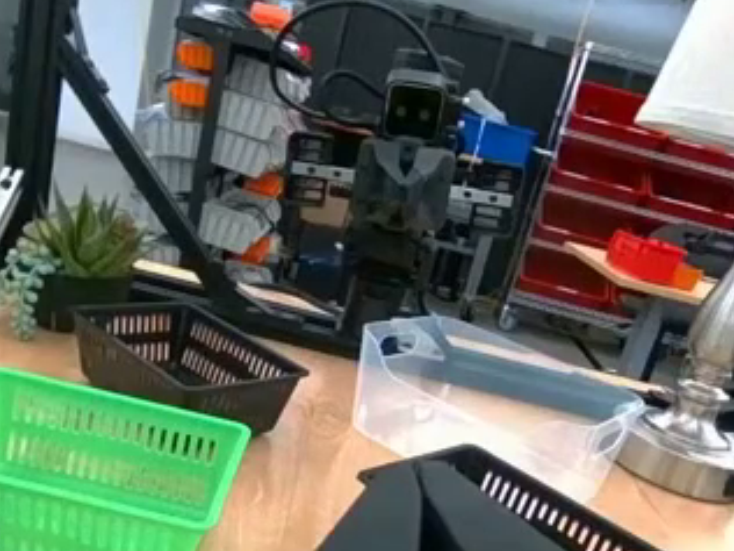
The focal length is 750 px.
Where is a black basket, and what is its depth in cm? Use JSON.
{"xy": [173, 347], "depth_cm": 61.2}
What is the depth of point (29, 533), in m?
0.326
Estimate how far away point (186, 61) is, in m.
2.571
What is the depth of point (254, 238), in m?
3.017
